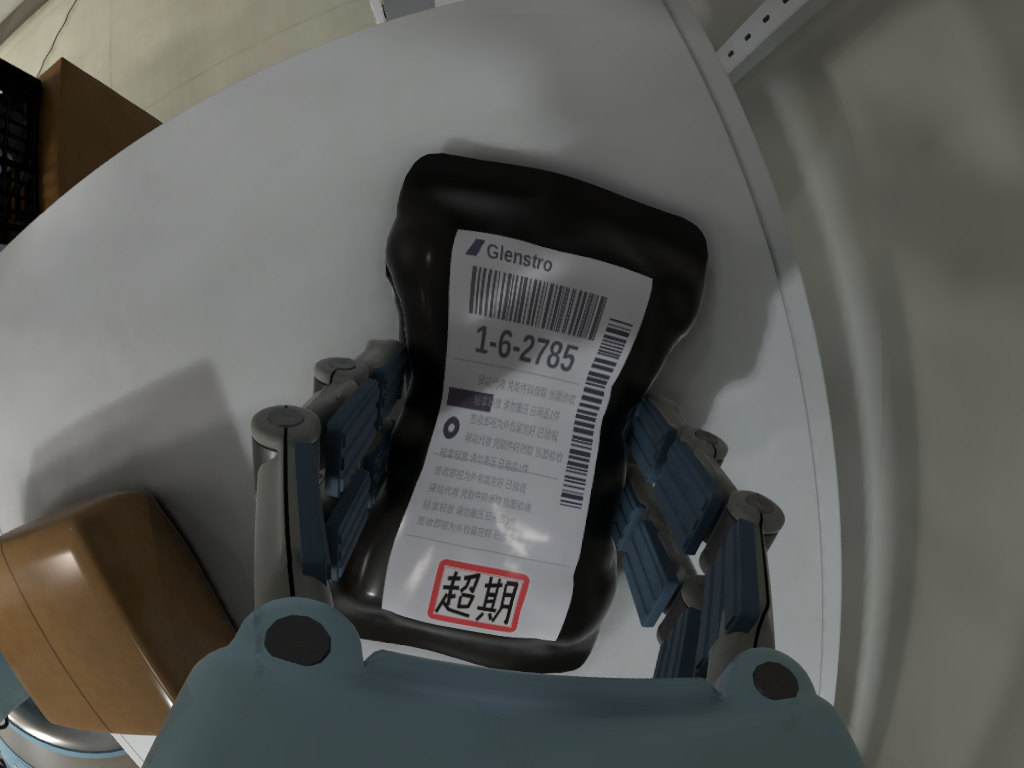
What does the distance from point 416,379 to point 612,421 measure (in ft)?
0.205

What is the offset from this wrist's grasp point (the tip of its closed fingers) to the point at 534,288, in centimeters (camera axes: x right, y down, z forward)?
(0.7, -5.1, -0.6)

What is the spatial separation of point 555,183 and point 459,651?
18.9cm

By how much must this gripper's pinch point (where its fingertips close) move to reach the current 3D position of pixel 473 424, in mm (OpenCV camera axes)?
(-12, -10, -5)

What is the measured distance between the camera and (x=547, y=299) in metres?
0.142

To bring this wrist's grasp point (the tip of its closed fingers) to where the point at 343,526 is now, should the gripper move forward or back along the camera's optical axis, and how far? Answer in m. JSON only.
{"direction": "back", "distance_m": 0.041}

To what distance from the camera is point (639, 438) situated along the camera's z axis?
0.151 meters

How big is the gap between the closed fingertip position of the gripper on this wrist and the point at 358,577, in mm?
70

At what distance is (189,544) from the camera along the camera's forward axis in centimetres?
17.4

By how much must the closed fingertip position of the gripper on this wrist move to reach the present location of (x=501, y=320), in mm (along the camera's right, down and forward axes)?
(-3, -41, -8)

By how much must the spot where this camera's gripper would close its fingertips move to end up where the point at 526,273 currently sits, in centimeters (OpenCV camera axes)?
(0.4, -5.5, -0.7)

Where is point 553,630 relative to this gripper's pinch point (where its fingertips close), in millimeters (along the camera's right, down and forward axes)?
(14, 65, 4)

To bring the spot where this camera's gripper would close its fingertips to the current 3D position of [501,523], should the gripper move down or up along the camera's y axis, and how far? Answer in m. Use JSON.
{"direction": "down", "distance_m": 0.023}

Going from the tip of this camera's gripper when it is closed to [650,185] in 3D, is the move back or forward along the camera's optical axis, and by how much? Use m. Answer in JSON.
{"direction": "forward", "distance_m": 0.027}

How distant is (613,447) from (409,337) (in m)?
0.072

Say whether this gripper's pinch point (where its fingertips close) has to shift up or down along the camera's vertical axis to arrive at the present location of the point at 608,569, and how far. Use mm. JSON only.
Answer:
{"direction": "down", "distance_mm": 44}

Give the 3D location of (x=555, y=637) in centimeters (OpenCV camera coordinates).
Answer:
(1.6, 9.1, 15.2)

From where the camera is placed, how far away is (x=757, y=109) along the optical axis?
0.618 m

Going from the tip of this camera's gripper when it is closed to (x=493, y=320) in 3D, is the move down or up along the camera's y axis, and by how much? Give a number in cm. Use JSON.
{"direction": "up", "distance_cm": 4.1}

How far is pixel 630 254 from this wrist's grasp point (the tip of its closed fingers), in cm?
7.6
